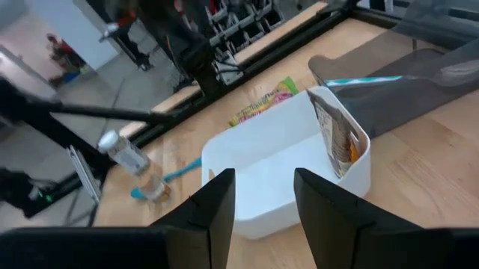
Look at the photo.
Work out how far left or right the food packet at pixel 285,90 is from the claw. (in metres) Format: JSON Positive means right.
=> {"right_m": 0.072}
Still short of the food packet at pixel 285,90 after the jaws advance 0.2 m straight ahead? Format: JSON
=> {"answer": true}
